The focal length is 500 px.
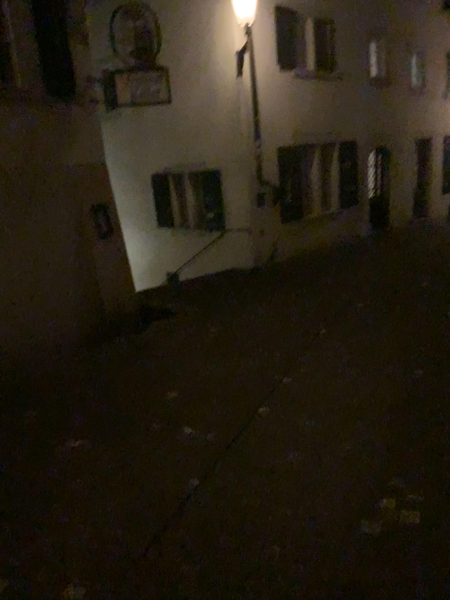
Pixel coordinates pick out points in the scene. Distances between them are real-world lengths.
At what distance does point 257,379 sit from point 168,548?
2.43 m

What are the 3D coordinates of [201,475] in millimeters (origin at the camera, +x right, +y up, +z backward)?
(-134, -1094, -2998)

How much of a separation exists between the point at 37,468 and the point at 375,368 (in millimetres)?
3062

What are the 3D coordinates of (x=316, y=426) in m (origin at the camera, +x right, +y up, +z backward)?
(0.66, -0.95, -3.58)

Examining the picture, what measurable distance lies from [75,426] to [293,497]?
70.8 inches

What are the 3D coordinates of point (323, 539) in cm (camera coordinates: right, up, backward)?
(46, -114, -232)

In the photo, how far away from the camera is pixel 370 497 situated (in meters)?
2.64

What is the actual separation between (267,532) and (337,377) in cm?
236

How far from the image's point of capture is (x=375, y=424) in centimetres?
353

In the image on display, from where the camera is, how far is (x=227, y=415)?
12.8ft

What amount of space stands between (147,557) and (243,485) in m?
0.74

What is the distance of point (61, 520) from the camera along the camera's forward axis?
257 centimetres

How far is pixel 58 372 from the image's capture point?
4.88 m

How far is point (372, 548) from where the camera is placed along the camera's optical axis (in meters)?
2.24

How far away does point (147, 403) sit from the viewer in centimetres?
414

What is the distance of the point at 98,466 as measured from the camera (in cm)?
313

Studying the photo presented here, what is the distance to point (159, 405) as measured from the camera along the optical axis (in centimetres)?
410
